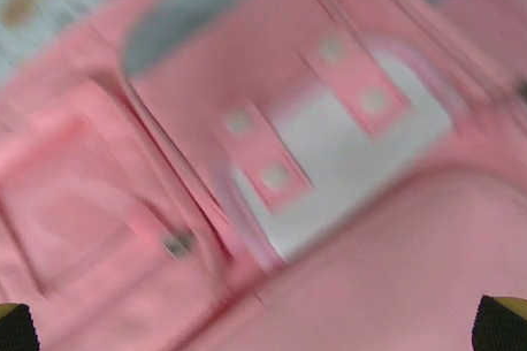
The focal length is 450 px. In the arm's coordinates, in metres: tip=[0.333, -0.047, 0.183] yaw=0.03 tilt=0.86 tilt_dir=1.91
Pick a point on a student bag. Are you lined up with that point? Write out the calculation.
Student bag: at (360, 336)
Where the gripper would land if it went straight down: (341, 321)
Gap right in the image ≈ 0.007 m
Gap up in the image ≈ -0.006 m
Image right, in the arm's axes = (cos(yaw), sin(yaw)) = (cos(0.03), sin(0.03)) = (1.000, 0.030)
Image up, in the arm's axes = (-sin(yaw), cos(yaw)) = (-0.030, 1.000)
Move = gap right × image right + gap up × image up = 0.007 × (1.000, 0.030) + (-0.006) × (-0.030, 1.000) = (0.007, -0.006) m
Goal = tip + move = (0.333, -0.047) + (0.007, -0.006) = (0.340, -0.053) m
Length of the move = √(0.007² + (-0.006)²) = 0.009 m
Lined up (within 0.02 m)? 0.009 < 0.02, so yes
